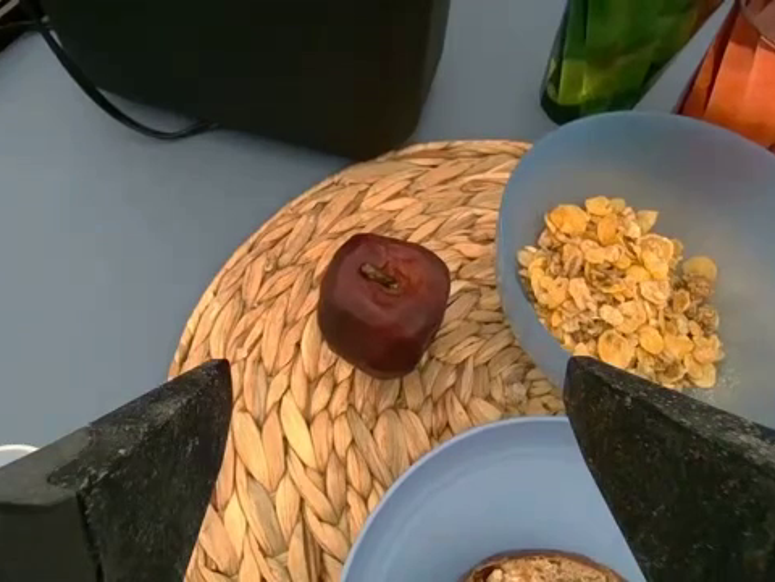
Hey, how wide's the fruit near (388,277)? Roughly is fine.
5 centimeters
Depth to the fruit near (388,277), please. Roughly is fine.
22 centimeters
